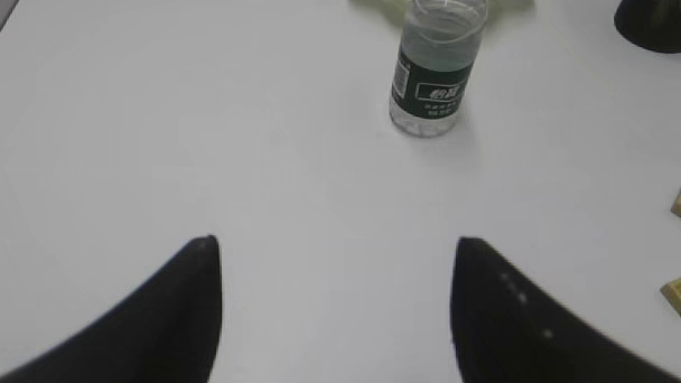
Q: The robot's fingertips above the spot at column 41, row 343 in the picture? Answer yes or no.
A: Yes
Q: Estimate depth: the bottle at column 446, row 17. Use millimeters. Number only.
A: 371
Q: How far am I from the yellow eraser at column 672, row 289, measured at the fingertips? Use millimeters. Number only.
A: 335
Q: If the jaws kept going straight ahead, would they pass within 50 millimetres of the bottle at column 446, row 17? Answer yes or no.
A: No
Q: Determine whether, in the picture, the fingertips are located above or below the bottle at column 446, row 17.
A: Below
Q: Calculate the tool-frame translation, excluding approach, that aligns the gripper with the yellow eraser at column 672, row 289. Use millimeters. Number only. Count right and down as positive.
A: 222, 151
